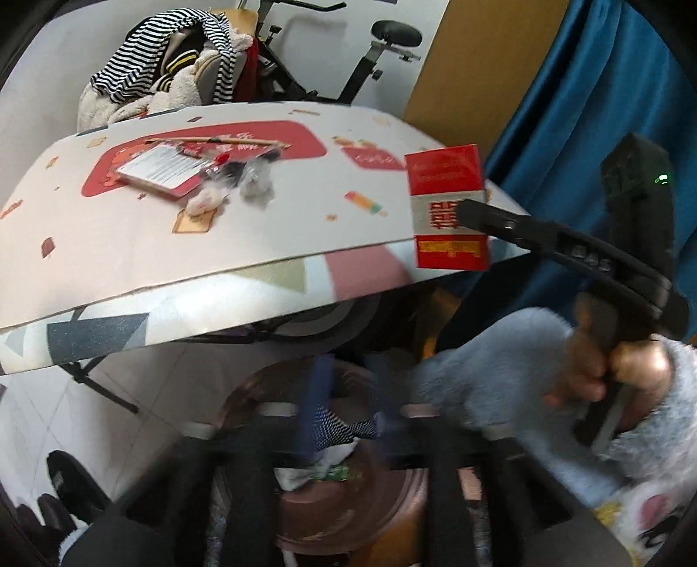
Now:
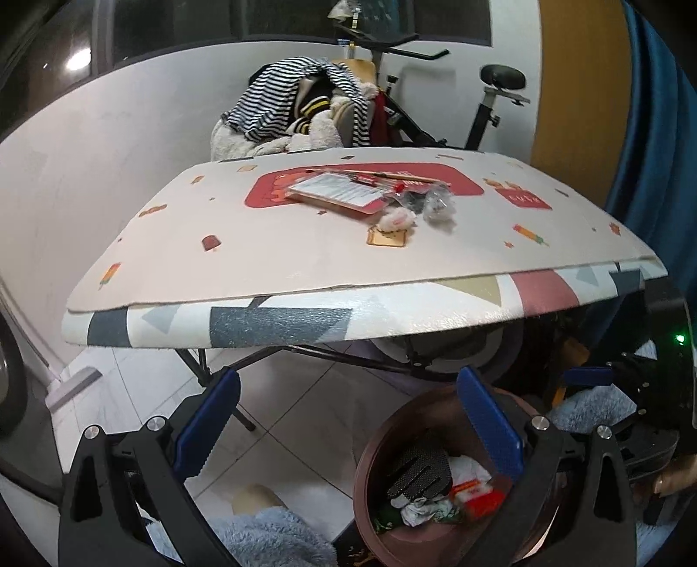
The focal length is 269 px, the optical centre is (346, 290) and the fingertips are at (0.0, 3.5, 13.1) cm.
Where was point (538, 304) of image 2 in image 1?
[354, 288]
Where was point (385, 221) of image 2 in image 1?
[190, 204]
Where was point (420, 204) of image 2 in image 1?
[239, 176]
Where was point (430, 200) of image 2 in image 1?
[247, 172]
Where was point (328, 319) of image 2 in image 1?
[130, 326]
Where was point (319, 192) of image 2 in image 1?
[141, 174]
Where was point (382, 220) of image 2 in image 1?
[189, 203]
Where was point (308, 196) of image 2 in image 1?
[131, 179]
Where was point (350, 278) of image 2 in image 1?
[148, 278]
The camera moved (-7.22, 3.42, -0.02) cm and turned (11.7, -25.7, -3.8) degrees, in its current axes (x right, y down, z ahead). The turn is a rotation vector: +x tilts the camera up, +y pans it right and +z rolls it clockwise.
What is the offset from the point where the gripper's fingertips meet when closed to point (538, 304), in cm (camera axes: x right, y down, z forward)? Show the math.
Same point in image 1: (354, 288)
Lens distortion: too large to triangulate
Depth by eye ≈ 20.3 cm
Right of the camera ≈ 17.9 cm
Down from the camera ≈ 1.4 cm
Offset = (right, down, depth) - fingertips = (17.9, 1.4, 20.3) - (0.0, 3.5, 13.1) = (17.9, -2.1, 7.2) cm
Would closing now pinch that exact spot? no
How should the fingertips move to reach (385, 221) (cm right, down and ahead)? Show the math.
Same point in image 1: (190, 204)
Lens distortion: too large to triangulate
Depth by eye ≈ 26.7 cm
Right of the camera ≈ 4.0 cm
Down from the camera ≈ -7.0 cm
Offset = (right, down, depth) - fingertips = (4.0, -7.0, 26.7) - (0.0, 3.5, 13.1) = (4.0, -10.5, 13.6) cm
Would closing now pinch that exact spot? no
